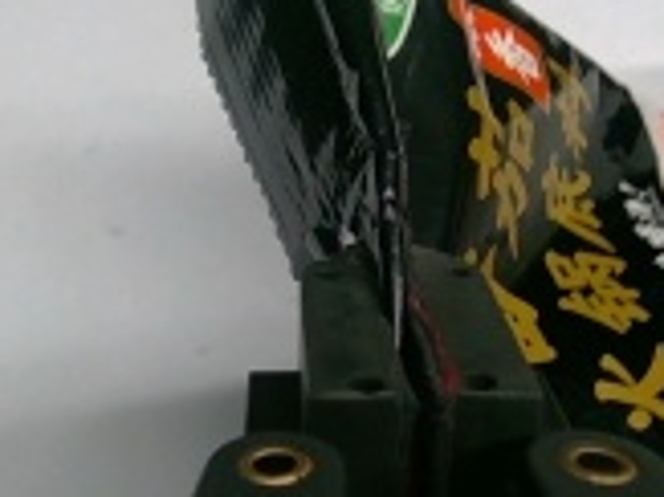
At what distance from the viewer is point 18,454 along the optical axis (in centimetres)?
18.0

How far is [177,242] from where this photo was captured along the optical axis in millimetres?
219

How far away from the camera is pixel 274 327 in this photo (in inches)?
8.27

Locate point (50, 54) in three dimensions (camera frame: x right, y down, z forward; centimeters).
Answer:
(-7.8, -5.4, 24.5)

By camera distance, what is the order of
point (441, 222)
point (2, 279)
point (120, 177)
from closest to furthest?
point (441, 222) < point (2, 279) < point (120, 177)

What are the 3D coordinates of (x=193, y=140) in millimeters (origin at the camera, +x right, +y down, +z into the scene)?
(-38, -29, 239)

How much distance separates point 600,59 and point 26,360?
0.206 metres

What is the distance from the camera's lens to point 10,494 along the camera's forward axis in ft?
0.574

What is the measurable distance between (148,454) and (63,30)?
0.130m

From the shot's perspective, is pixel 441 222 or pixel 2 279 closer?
pixel 441 222

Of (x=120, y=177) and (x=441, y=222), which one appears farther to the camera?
(x=120, y=177)

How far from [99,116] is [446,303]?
16.5 centimetres

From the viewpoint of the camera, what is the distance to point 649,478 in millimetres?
69

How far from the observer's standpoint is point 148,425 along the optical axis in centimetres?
19.0

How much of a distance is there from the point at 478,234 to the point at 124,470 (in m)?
0.094

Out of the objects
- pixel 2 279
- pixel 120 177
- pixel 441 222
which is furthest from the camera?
pixel 120 177

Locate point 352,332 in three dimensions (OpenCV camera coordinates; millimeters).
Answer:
(2, 9, 90)

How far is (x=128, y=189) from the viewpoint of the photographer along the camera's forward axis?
225 mm

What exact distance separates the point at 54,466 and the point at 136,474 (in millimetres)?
17

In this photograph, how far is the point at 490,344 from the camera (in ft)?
0.287

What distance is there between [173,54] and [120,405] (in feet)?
0.362

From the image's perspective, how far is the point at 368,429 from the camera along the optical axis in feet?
0.257
